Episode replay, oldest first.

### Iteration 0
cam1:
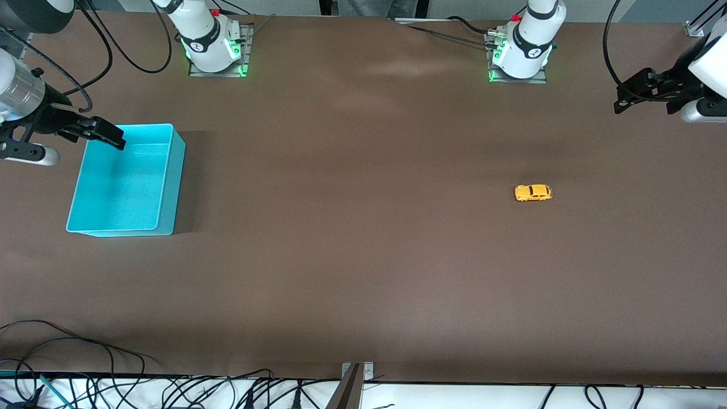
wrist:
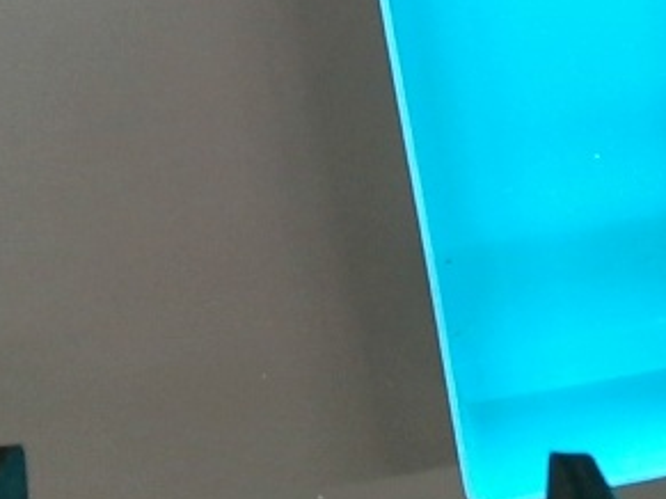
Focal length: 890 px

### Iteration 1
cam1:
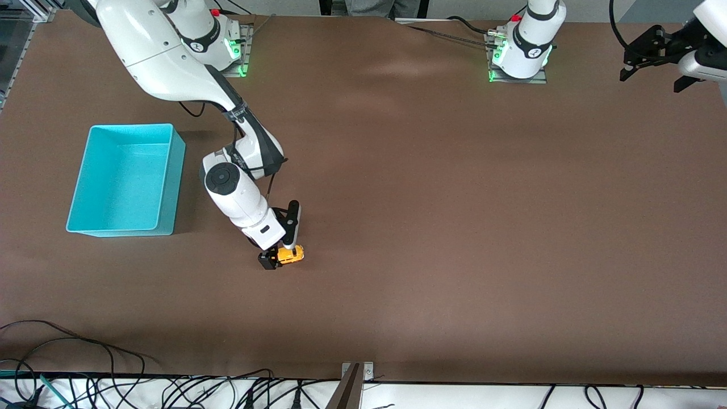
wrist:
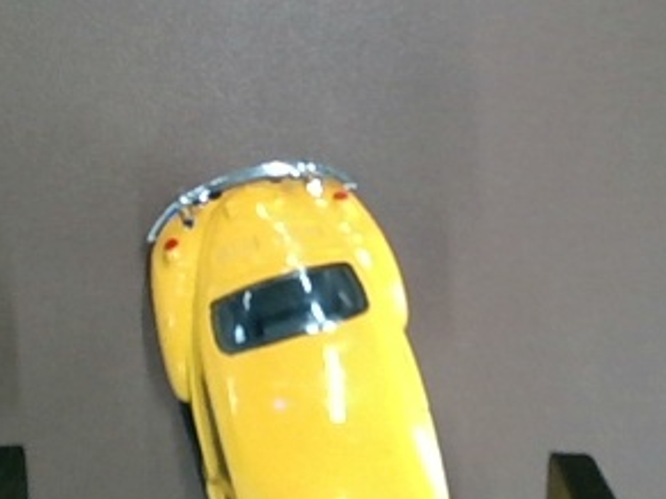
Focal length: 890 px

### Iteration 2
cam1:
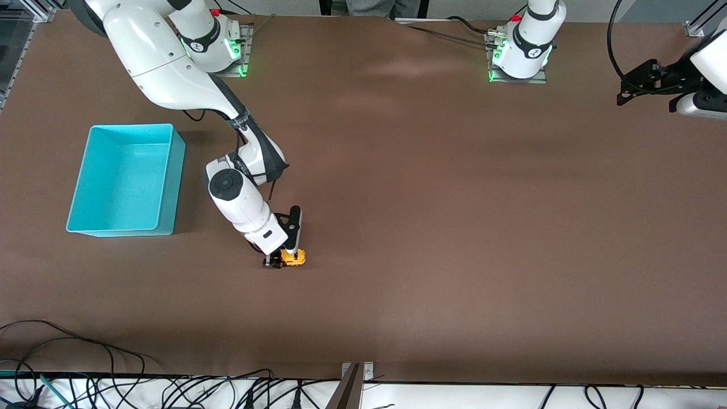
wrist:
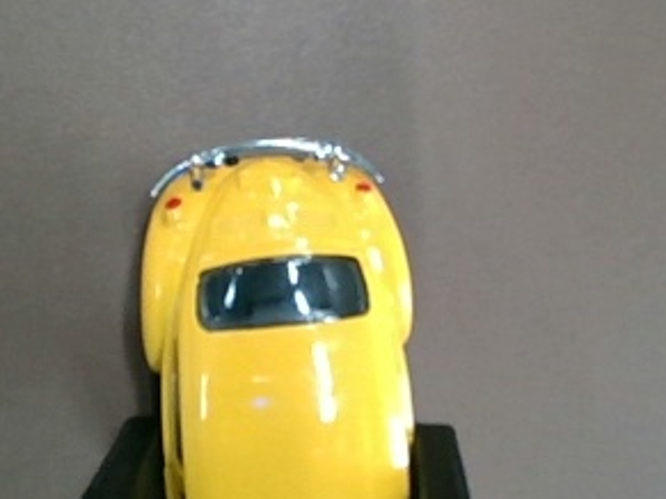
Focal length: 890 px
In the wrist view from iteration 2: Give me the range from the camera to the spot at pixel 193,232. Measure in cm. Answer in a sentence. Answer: The spot at pixel 193,232 sits 14.8 centimeters from the camera.
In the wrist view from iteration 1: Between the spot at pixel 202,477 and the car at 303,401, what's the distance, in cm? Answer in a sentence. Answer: Measured in 3D, the distance from the spot at pixel 202,477 to the car at 303,401 is 3.2 centimeters.
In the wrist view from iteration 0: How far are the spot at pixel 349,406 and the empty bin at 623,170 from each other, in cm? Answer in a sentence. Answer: From the spot at pixel 349,406 to the empty bin at 623,170 it is 23.3 centimeters.
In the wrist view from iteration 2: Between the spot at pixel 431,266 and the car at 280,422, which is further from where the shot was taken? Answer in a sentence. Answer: From the camera's viewpoint, the farther of the car at 280,422 and the spot at pixel 431,266 is the spot at pixel 431,266.
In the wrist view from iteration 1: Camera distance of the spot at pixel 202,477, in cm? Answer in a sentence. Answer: Seen from the camera, the spot at pixel 202,477 lies at a depth of 17.7 centimeters.
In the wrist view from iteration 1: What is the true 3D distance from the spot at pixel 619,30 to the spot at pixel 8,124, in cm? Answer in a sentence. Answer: A straight line from the spot at pixel 619,30 to the spot at pixel 8,124 would be 13.1 centimeters long.
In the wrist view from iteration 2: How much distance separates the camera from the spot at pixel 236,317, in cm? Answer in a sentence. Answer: The estimated depth of the spot at pixel 236,317 from the camera is 14.0 centimeters.
